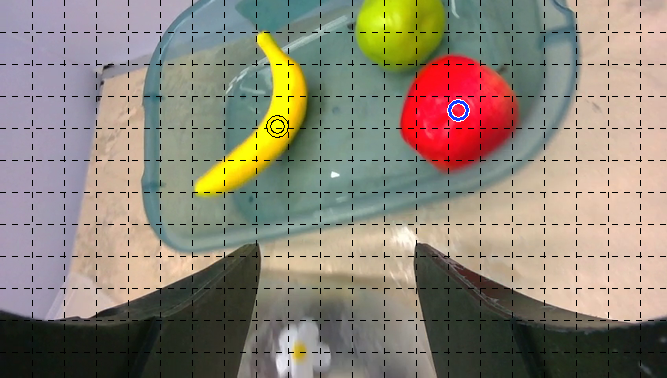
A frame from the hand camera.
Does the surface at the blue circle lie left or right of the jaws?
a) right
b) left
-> a
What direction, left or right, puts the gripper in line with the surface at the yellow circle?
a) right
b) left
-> b
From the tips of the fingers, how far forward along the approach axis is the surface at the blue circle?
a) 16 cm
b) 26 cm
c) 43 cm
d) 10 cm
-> d
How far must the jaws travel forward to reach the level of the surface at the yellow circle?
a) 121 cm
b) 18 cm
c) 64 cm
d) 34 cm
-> b
